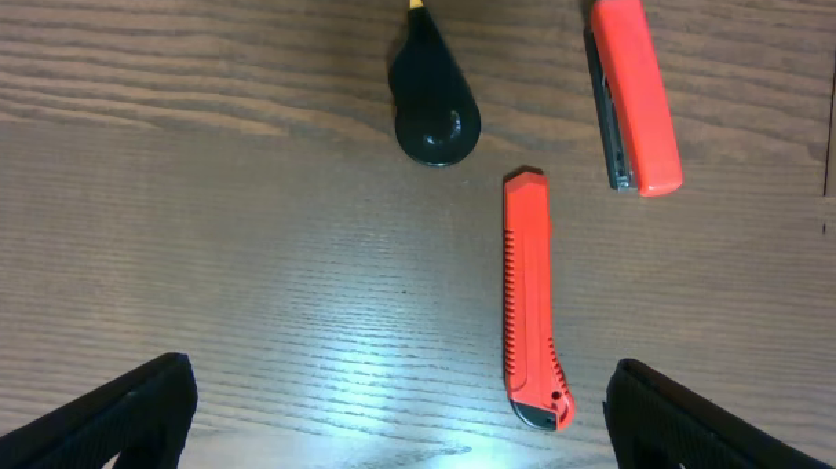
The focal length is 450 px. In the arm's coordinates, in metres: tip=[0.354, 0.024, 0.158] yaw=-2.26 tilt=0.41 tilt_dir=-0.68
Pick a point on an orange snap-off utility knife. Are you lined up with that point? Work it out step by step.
Orange snap-off utility knife: at (540, 395)
Going straight down, the gripper lands at: (397, 264)
Offset right in the picture ≈ 0.082 m
Offset up in the picture ≈ -0.071 m
Picture right, in the arm's axes = (cos(yaw), sin(yaw)) = (cos(-2.26), sin(-2.26)) = (-0.636, -0.772)
Picture up, in the arm's axes = (-sin(yaw), cos(yaw)) = (0.772, -0.636)
Move = offset right × picture right + offset up × picture up = 0.082 × (-0.636, -0.772) + (-0.071) × (0.772, -0.636) = (-0.107, -0.018) m
New position = tip + move = (0.354, 0.024) + (-0.107, -0.018) = (0.247, 0.006) m
Distance to move = √((-0.107)² + (-0.018)²) = 0.109 m
Lined up (within 0.02 m)? 0.109 ≥ 0.02, so no
